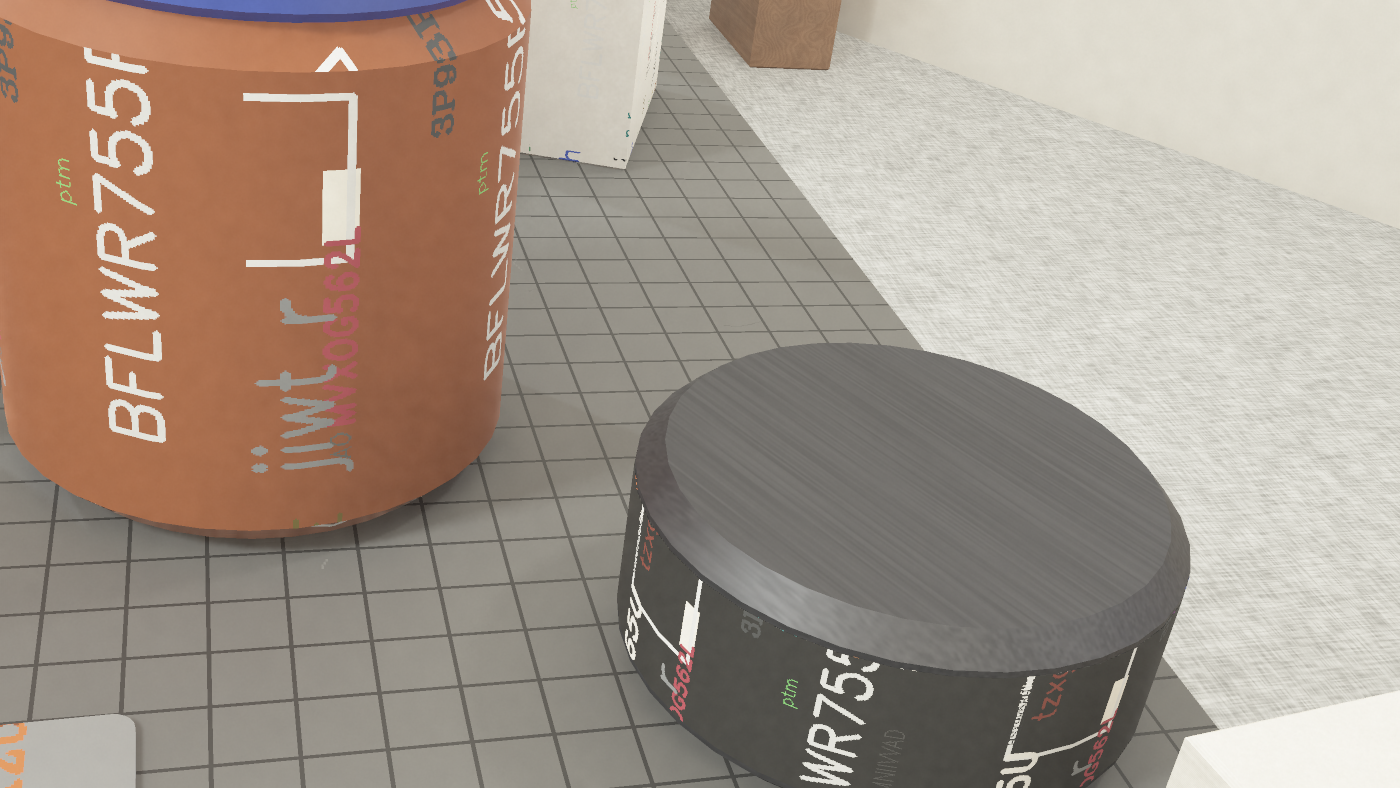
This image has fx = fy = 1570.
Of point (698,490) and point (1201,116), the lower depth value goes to point (698,490).
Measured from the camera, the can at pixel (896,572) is 214 millimeters away.
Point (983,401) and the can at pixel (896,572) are 54 millimeters apart.
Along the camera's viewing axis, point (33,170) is 227 millimeters out.
